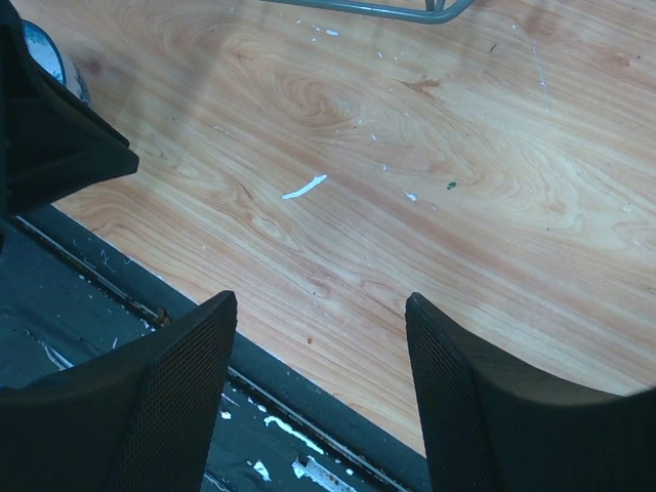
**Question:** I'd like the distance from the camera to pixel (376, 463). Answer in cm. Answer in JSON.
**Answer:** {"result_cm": 28.2}

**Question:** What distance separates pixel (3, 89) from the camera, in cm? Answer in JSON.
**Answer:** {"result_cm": 16.9}

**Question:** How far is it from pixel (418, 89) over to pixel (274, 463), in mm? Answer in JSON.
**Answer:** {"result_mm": 264}

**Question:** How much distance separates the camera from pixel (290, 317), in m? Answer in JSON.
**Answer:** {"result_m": 0.298}

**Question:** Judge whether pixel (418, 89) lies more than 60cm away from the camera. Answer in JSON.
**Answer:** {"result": false}

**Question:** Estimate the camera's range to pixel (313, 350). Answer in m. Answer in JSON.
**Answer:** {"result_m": 0.293}

